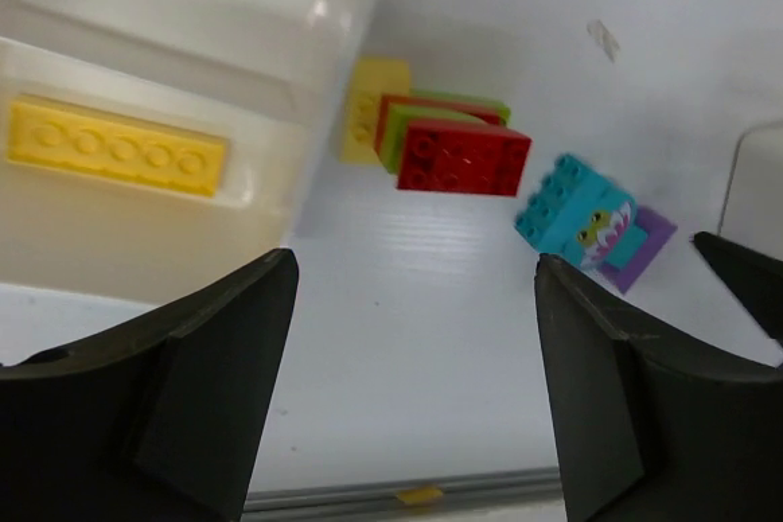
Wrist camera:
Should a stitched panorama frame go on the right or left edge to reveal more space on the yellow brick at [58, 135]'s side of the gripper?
left
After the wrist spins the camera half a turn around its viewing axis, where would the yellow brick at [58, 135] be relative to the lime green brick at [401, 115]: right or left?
right
